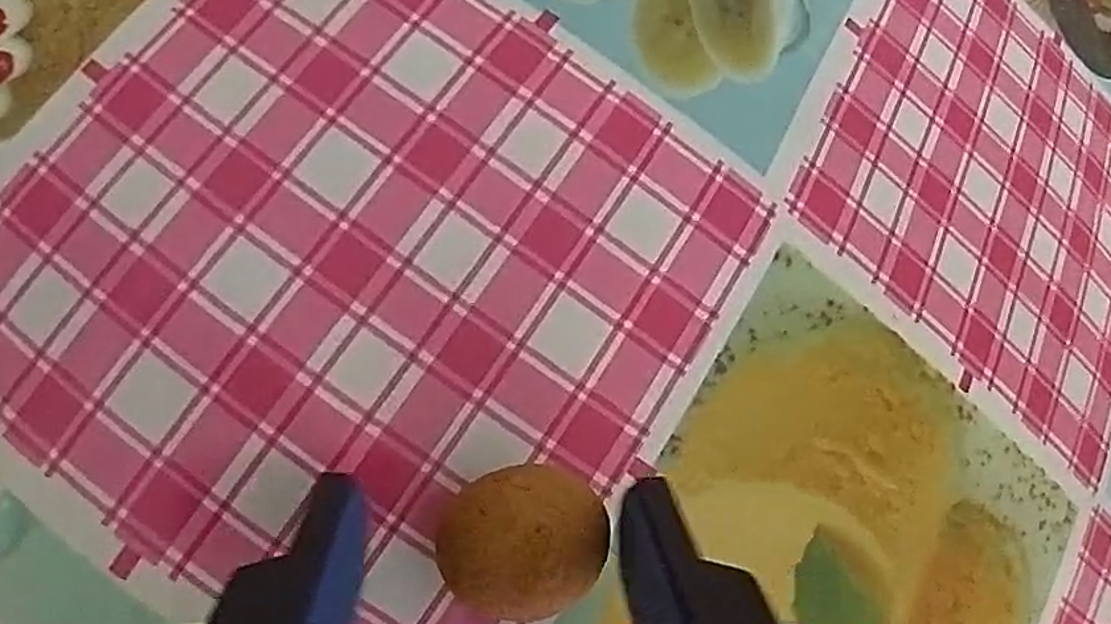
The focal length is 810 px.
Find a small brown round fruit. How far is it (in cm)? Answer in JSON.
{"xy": [524, 536], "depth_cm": 11.4}
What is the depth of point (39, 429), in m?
0.12
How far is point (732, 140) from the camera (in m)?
0.16
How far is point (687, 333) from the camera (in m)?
0.15
